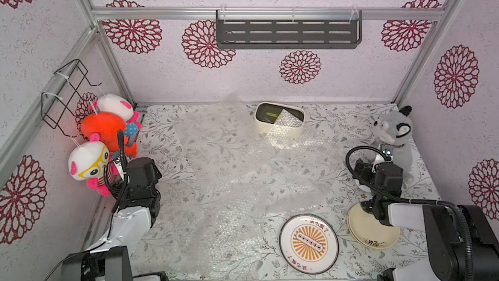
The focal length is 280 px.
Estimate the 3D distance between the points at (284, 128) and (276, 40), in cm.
31.6
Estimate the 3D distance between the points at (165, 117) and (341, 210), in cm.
78.9
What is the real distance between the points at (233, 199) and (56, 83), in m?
0.624
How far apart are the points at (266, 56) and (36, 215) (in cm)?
89.3
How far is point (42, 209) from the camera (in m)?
0.756
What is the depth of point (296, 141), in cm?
109.4
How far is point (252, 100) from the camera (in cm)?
127.7
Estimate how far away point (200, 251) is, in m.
0.826
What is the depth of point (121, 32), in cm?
102.1
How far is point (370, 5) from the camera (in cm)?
94.7
